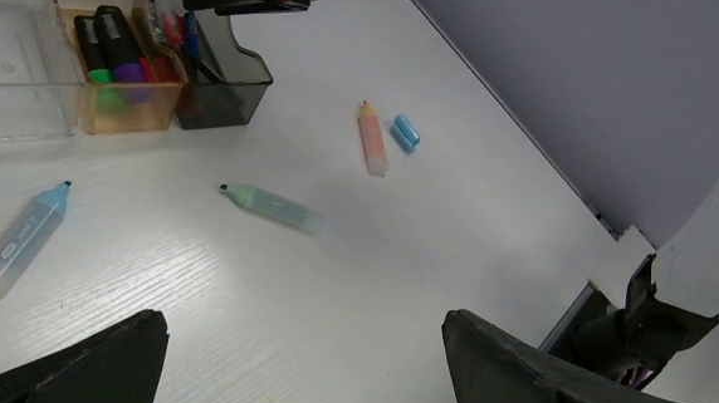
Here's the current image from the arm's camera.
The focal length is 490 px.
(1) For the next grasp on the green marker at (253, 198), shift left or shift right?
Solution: left
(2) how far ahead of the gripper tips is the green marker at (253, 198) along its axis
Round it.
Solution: 25 cm
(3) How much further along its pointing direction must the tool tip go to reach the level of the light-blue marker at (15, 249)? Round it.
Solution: 14 cm
